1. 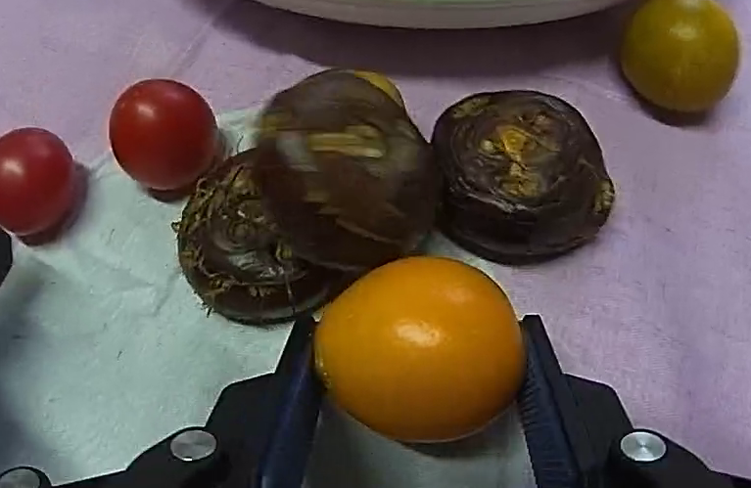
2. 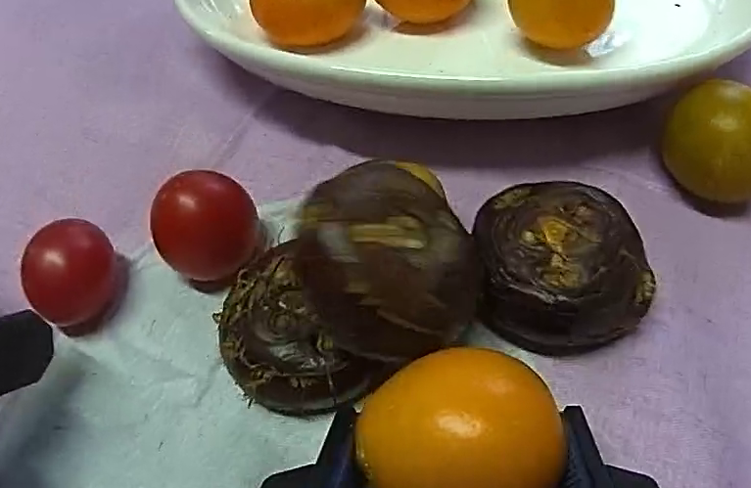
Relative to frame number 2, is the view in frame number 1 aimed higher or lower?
lower
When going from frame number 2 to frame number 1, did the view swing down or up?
down
